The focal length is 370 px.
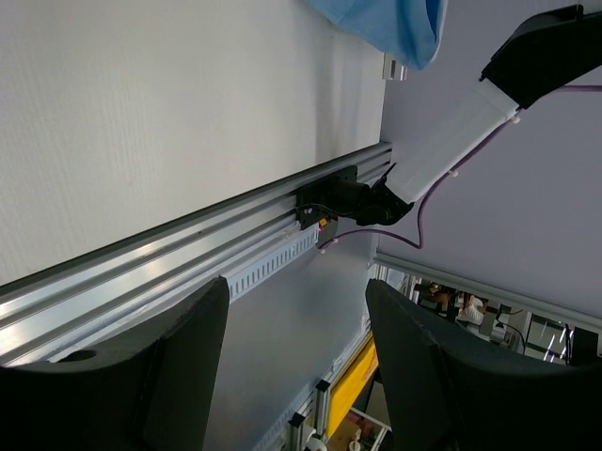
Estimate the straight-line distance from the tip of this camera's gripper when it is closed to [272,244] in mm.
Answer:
373

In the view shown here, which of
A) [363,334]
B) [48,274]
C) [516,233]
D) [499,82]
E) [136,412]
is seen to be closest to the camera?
[136,412]

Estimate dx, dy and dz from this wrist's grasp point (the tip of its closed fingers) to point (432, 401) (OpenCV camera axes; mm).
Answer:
(30, 18, -71)

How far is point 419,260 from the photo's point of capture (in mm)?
935

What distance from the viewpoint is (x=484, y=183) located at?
0.783 m

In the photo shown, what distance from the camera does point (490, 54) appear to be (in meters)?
0.689

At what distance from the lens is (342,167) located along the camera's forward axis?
2.137 feet

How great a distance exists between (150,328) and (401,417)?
0.072m

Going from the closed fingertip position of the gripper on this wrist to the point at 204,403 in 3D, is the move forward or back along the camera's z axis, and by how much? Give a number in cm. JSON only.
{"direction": "back", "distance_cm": 3.6}

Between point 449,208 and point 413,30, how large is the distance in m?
0.500

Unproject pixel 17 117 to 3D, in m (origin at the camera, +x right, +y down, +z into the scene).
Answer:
(-0.181, -0.071, 0.230)

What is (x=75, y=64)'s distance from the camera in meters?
0.251

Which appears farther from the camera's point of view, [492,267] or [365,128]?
[492,267]

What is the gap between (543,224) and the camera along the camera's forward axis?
0.752 m

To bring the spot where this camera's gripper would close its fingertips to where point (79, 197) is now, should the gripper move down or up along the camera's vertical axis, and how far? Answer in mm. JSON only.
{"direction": "up", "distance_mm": 43}

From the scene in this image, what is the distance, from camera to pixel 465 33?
0.698 meters

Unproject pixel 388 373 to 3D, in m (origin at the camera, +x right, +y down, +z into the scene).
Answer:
(0.027, 0.046, 0.115)

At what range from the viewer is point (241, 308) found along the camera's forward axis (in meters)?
0.495

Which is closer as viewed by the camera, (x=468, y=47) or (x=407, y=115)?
(x=468, y=47)

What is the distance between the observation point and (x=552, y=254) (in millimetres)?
764

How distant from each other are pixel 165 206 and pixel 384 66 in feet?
1.811

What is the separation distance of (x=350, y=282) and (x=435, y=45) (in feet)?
1.756

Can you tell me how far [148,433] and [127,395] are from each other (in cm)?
1.5

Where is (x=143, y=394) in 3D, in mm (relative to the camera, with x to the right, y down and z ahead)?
(-30, 32, 70)

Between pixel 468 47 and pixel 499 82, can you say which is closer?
pixel 499 82

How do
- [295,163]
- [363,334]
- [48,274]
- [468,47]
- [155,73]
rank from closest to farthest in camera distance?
1. [48,274]
2. [155,73]
3. [295,163]
4. [468,47]
5. [363,334]

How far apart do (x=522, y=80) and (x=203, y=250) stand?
1.252 feet
